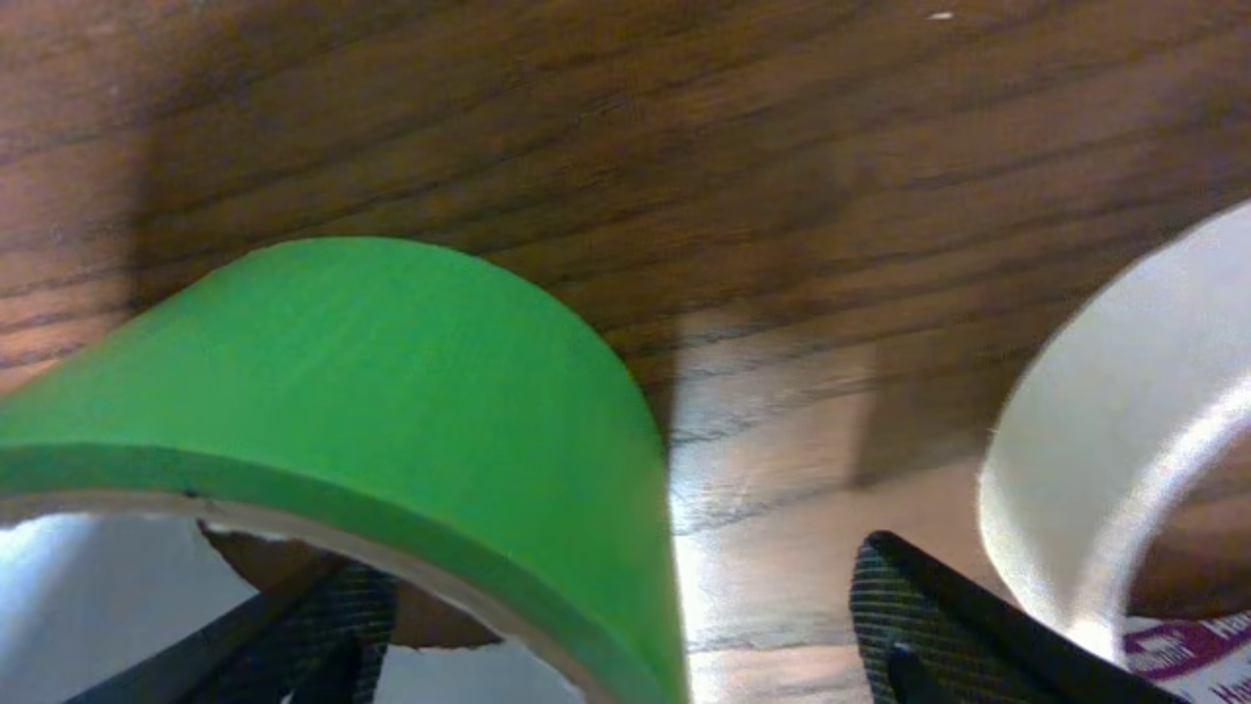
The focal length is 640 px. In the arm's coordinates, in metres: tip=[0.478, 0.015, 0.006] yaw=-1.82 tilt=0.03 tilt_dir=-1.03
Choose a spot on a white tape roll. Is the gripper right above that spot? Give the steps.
White tape roll: at (1126, 411)
Where the gripper would land: (617, 511)
Gap right in the image: about 0.064 m
Gap up in the image: about 0.031 m
Image right, in the arm's axes = (cos(yaw), sin(yaw)) = (cos(-1.82), sin(-1.82)) = (-0.247, -0.969)
Image up, in the arm's axes = (-sin(yaw), cos(yaw)) = (0.969, -0.247)
Move = gap right * image right + gap up * image up = 0.064 * (-0.247, -0.969) + 0.031 * (0.969, -0.247) = (0.014, -0.070) m
New position = tip + move = (0.478, 0.015) + (0.014, -0.070) = (0.492, -0.055) m
Distance to move = sqrt(0.014^2 + (-0.070)^2) = 0.071 m
Lined up (within 0.02 m)? 0.071 >= 0.02, so no
